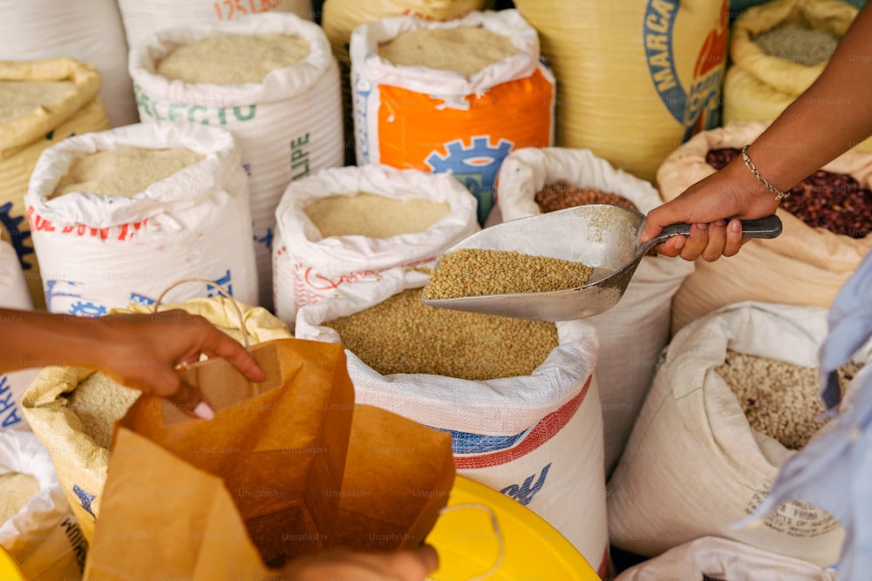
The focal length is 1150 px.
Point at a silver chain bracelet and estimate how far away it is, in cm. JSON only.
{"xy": [761, 178], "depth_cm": 109.4}
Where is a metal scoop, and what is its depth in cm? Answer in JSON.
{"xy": [582, 246], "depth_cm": 121.4}
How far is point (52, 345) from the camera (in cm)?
85.4
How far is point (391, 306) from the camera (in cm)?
125.2
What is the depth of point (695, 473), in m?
1.299
